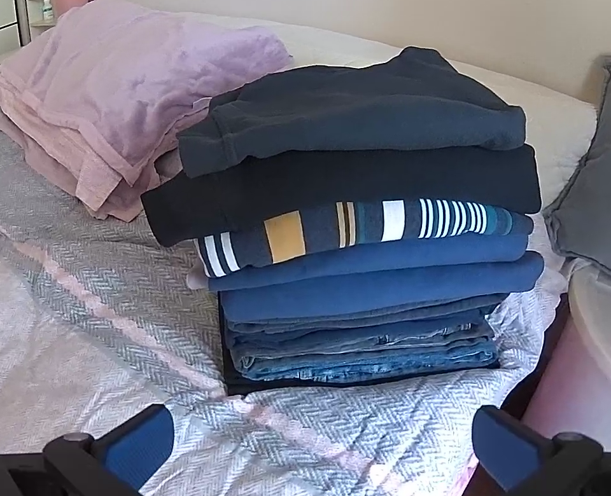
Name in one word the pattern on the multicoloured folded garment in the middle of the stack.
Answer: Striped
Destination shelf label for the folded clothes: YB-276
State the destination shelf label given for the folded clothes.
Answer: The destination shelf label for the folded clothes is YB-276.
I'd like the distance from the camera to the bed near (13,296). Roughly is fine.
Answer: 648 mm.
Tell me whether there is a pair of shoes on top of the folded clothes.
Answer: No, there are no shoes on top of the folded clothes.
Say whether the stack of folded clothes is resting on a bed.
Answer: Yes, the stack of folded clothes is resting on a bed.
